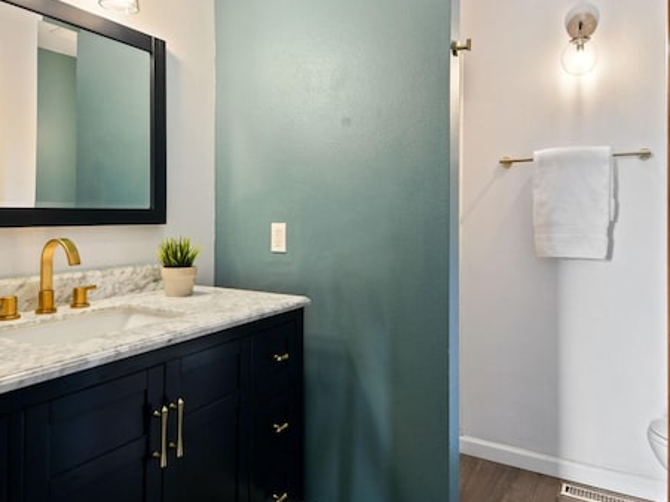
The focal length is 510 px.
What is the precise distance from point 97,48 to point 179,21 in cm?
44

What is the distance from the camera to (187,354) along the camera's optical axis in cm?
128

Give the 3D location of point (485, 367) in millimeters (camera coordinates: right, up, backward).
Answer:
(742, -580, -2702)

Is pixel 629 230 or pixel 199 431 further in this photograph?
pixel 629 230

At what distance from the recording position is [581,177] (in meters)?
2.37

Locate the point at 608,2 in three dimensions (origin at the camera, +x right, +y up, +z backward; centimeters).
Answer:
(121, 112, -236)

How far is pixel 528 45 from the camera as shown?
2.52m

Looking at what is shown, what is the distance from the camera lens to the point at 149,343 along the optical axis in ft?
3.74

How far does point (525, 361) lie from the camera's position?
2612mm

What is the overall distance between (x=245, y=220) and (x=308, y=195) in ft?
1.04

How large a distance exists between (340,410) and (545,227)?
1264mm

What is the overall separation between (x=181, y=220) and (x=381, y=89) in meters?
0.92

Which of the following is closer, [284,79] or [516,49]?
[284,79]

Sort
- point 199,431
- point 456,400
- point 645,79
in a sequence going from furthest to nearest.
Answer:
point 645,79 > point 456,400 > point 199,431

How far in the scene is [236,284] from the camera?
2.15m

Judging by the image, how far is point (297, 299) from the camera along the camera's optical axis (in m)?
1.77

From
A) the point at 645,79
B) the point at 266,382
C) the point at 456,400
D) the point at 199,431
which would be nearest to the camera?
the point at 199,431

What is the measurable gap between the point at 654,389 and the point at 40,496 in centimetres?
238

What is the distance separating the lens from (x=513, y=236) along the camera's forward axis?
8.57 feet

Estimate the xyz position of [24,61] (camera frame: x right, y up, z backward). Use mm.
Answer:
(-926, 566, -1410)

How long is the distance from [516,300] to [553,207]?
0.49 meters

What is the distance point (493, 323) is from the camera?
2674 mm

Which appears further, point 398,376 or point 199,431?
point 398,376
